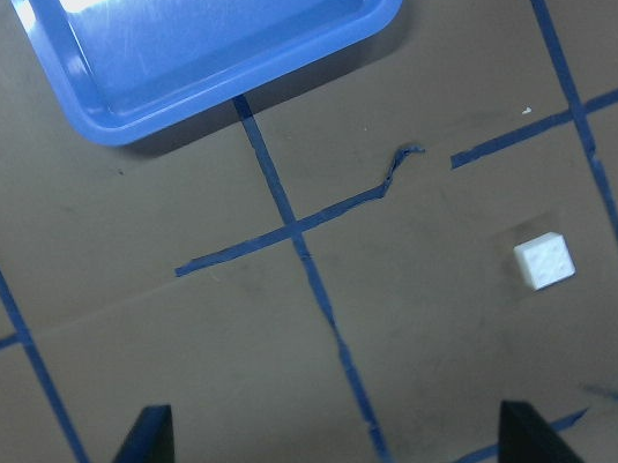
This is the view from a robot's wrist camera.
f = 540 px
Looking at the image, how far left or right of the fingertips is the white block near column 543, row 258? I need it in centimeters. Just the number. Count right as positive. +17.8
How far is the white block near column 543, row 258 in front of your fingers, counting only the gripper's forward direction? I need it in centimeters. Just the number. 25.2
